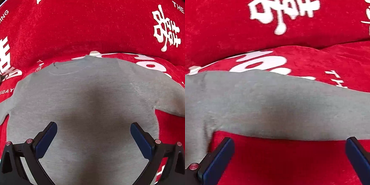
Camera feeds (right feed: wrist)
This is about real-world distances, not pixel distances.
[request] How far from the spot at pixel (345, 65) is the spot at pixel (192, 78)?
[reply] 404 millimetres
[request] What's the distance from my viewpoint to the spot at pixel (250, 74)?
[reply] 260 millimetres
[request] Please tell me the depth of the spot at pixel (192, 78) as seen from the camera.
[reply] 299 millimetres
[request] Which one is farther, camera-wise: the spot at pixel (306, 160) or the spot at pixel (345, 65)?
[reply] the spot at pixel (345, 65)
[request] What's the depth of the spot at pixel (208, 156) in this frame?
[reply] 75 millimetres
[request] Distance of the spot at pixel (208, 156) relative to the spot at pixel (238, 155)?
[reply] 95 millimetres
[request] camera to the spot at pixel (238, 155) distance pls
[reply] 160 millimetres
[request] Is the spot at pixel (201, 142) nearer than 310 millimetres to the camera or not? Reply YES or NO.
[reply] YES
